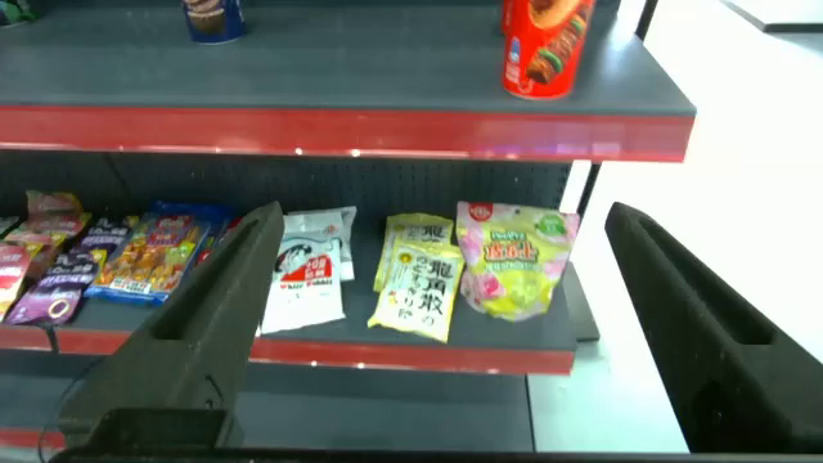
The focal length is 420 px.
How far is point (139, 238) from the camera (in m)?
0.813
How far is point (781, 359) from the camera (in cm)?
7.6
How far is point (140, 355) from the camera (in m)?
0.075
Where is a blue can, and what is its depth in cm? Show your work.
Position in the image: (215, 23)
Edges: (187, 21), (243, 21)
Size in the image = 243 - 187 = 56 px
True size: about 6.2 cm
Distance from the camera = focal length * true size / size in the image = 420 * 6.2 / 56 = 46.5 cm
